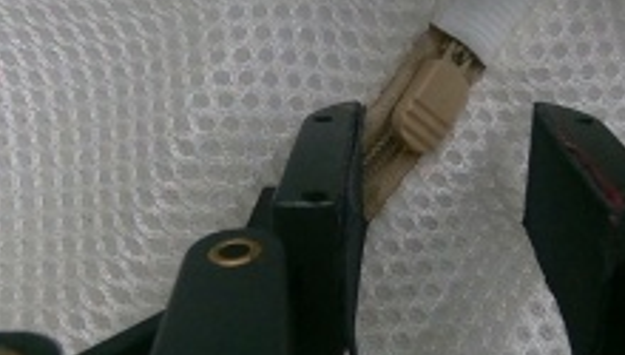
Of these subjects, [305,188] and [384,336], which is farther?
[384,336]

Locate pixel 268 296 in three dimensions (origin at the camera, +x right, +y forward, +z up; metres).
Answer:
(-0.004, 0.060, -0.011)

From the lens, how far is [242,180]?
4.61 inches

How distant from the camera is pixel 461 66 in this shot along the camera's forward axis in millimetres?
109

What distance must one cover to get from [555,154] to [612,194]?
1.4 cm

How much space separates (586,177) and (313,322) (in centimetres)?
3.6

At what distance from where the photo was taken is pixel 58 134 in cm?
12.1

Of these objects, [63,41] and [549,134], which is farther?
[63,41]

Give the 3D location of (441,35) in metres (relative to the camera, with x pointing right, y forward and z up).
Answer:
(0.024, 0.111, 0.026)

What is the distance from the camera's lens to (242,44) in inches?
4.49

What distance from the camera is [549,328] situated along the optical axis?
0.339 feet

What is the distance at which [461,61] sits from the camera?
4.31 inches

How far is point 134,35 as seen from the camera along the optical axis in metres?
0.119

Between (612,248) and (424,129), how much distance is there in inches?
1.92

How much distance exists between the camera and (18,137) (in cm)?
12.1

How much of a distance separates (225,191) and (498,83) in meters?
0.054

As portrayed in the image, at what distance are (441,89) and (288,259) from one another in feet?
0.173

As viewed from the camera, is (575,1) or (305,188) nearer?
(305,188)

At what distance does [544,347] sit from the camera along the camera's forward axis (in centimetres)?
10.4

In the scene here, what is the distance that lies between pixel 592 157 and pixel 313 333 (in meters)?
0.040

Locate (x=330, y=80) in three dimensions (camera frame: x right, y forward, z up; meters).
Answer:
(0.004, 0.114, 0.018)
